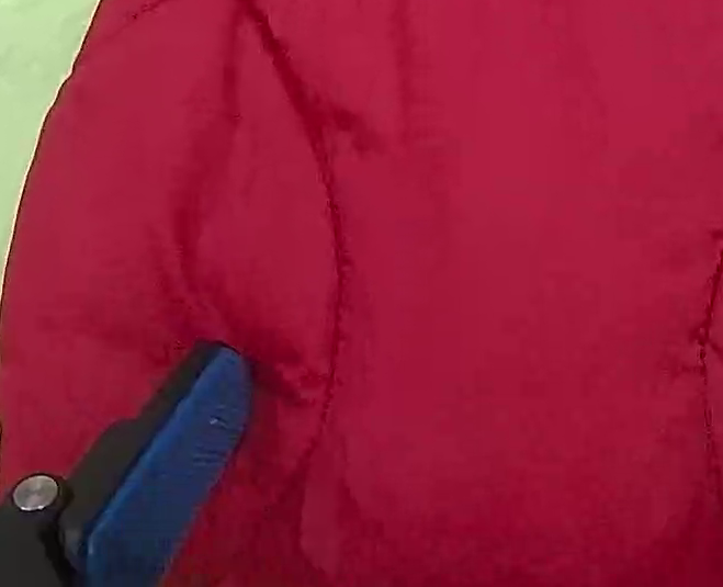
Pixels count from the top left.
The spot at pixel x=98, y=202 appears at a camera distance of 12.2 centimeters.
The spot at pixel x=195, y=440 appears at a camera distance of 9.6 centimeters.
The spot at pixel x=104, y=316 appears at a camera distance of 11.8 centimeters.
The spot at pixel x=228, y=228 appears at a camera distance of 11.5 centimeters.
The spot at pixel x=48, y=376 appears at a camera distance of 12.0 centimeters.
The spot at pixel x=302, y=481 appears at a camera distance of 10.6 centimeters.
